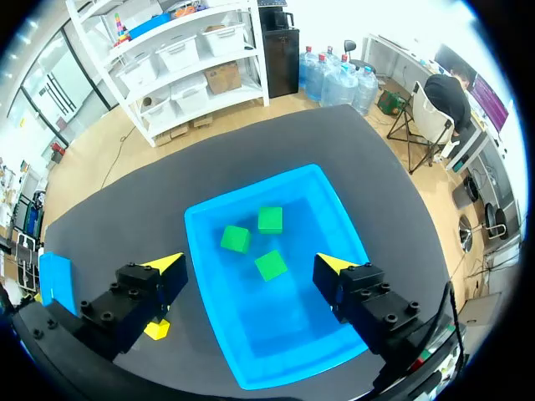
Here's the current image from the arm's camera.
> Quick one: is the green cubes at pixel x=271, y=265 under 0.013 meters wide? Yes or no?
No.
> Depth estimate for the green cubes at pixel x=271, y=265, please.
The camera is 0.191 meters from the green cubes at pixel x=271, y=265.
